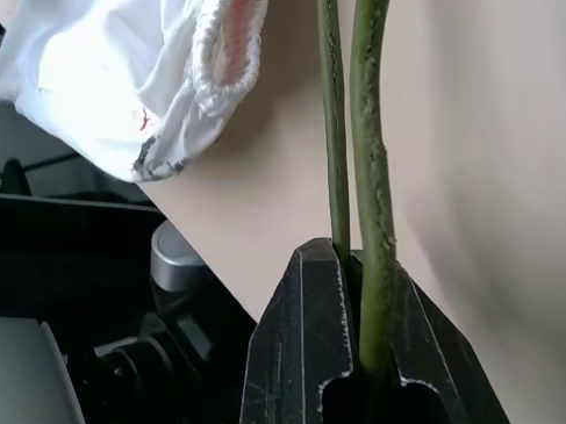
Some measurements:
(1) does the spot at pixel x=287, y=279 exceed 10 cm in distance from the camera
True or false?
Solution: False
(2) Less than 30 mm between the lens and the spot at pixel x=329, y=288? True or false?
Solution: False
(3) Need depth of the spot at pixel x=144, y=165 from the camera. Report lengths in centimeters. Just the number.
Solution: 16.5
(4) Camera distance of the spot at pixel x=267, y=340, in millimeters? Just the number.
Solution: 64
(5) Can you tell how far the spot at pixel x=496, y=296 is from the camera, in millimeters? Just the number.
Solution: 105
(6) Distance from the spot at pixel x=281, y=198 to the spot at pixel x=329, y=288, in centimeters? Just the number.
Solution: 8.8
